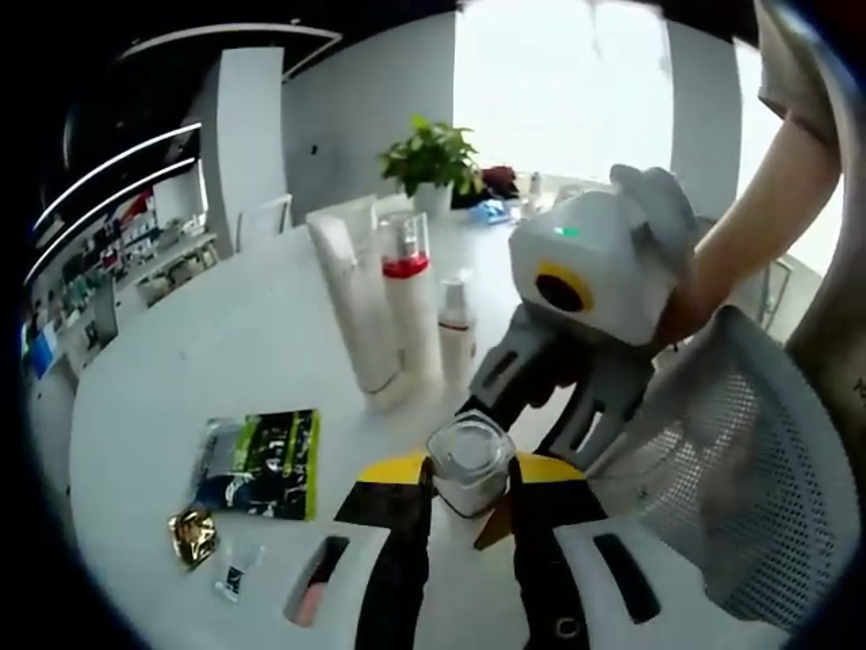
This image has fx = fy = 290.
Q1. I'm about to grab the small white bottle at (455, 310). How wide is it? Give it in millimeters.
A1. 30 mm

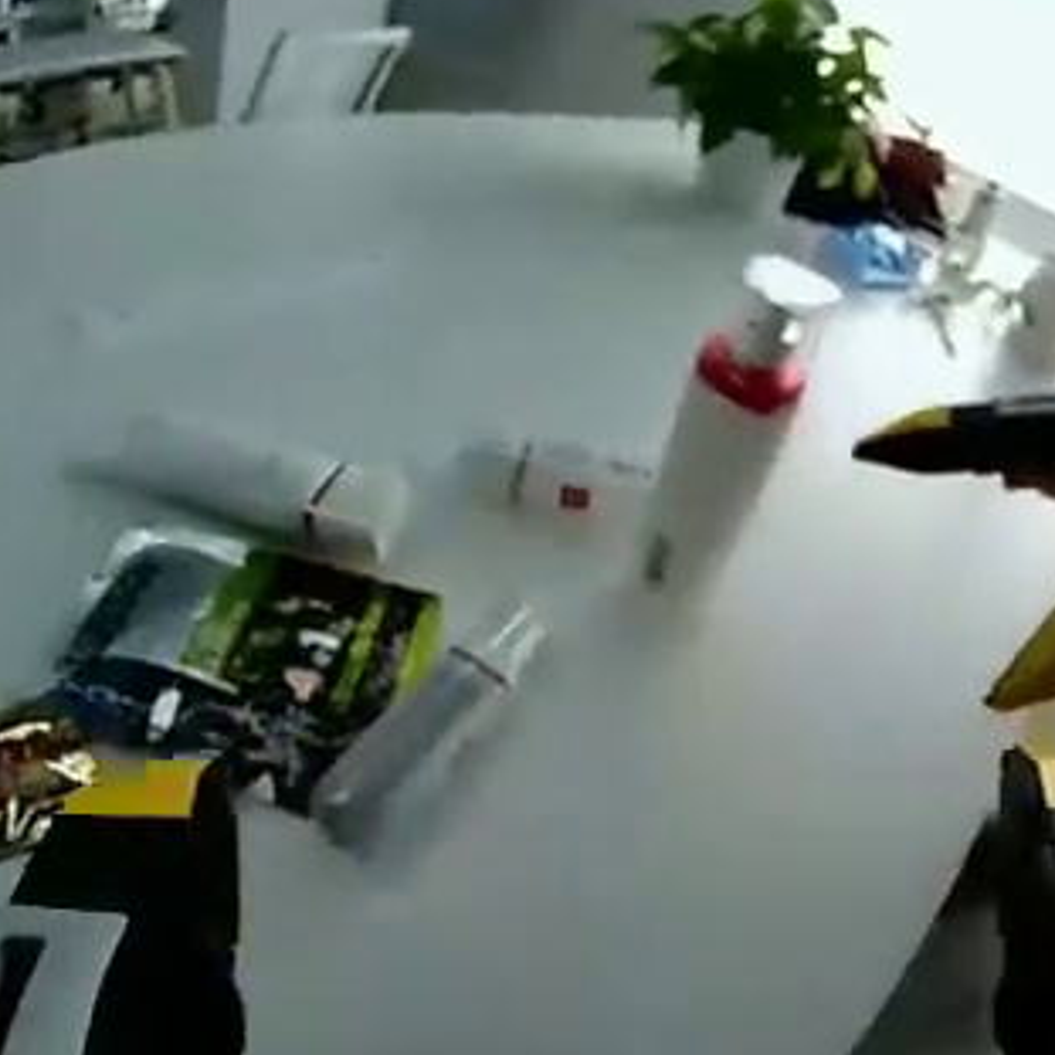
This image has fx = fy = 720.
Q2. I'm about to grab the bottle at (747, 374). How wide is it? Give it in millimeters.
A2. 42 mm

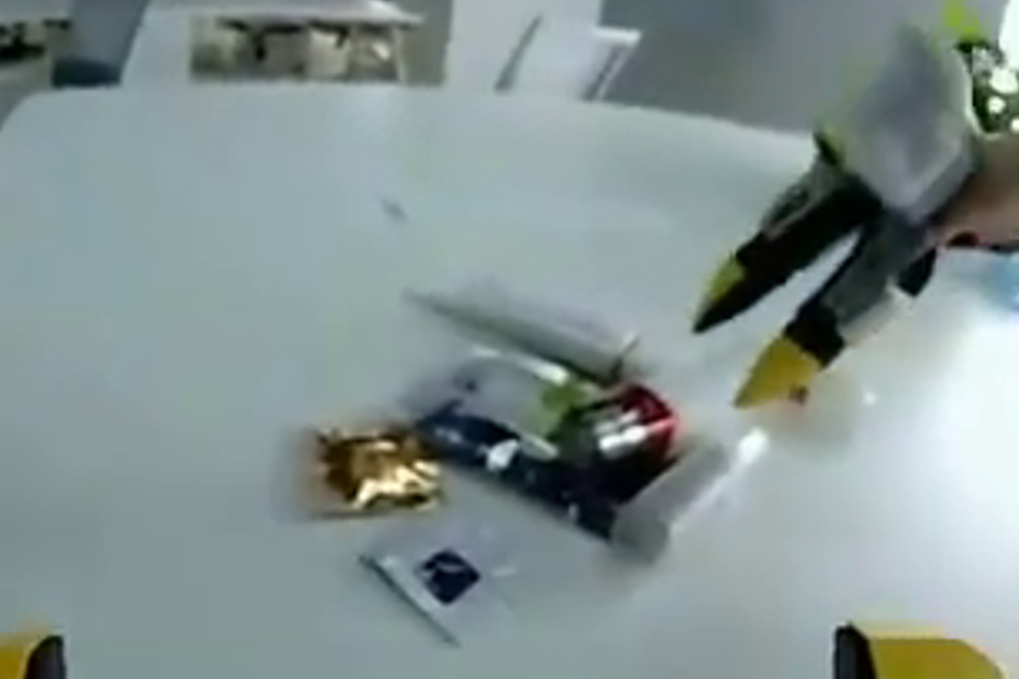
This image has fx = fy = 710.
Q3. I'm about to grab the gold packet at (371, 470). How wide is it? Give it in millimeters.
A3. 61 mm

